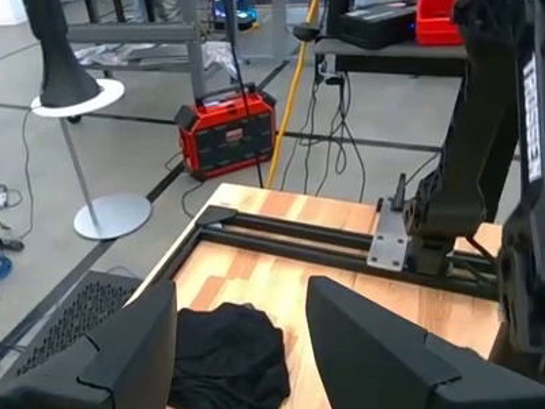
the white label @ (529, 72) left-right relation to gripper - right
the white label @ (529, 72) depth along approach from the fingertips - 23cm
the white label @ (529, 72) vertical offset from gripper line, end-effector frame - up 5cm
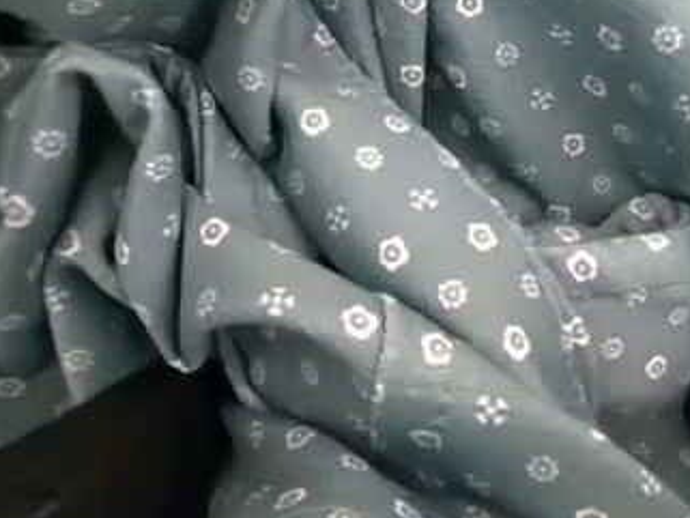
the teal garment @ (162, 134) left-right relation to gripper - left
the teal garment vertical offset from gripper line, end-effector frame - up 4cm
